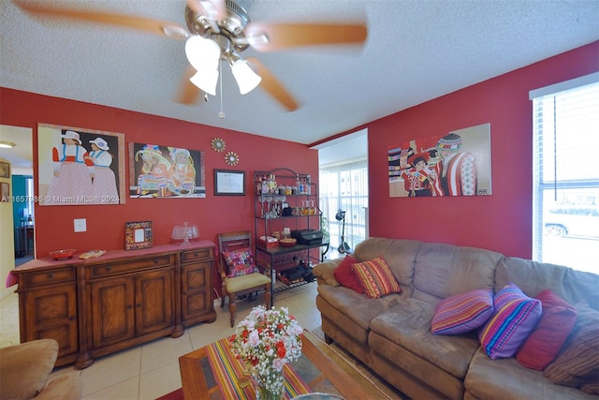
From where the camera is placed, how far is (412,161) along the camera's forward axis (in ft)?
7.93

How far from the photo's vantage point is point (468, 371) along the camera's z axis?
1.17m

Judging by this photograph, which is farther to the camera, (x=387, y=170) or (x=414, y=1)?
(x=387, y=170)

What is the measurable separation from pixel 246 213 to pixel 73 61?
225 centimetres

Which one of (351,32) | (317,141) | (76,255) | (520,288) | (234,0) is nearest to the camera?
(234,0)

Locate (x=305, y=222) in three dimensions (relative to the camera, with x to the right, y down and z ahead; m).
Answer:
(0.11, 0.41, 3.84)

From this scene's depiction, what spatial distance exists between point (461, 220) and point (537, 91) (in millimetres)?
1172

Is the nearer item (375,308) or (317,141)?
(375,308)

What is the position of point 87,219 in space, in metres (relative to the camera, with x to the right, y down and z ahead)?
(-2.21, 0.20, 2.17)

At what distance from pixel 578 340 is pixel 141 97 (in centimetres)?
358

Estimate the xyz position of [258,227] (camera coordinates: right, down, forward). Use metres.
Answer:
(-0.66, 0.44, 3.36)

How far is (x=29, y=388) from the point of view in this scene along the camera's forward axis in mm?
986

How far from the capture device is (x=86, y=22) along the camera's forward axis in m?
1.18

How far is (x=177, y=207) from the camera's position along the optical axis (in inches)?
105

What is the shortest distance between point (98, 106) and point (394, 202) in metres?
3.51

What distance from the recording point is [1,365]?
0.99 metres

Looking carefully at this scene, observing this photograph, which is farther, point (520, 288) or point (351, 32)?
point (520, 288)

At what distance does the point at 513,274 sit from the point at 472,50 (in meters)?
1.69

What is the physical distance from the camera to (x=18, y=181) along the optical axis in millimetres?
2537

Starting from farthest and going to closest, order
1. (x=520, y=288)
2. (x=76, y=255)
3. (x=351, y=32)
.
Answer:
(x=76, y=255) > (x=520, y=288) > (x=351, y=32)

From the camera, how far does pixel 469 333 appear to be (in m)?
1.45

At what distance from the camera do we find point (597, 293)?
1.30 metres

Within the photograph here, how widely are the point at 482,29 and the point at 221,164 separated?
288 centimetres
